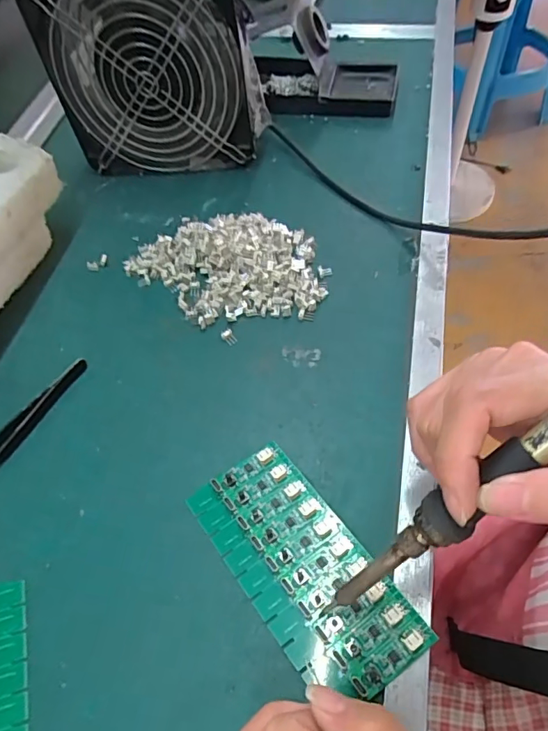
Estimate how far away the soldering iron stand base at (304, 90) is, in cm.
47.6
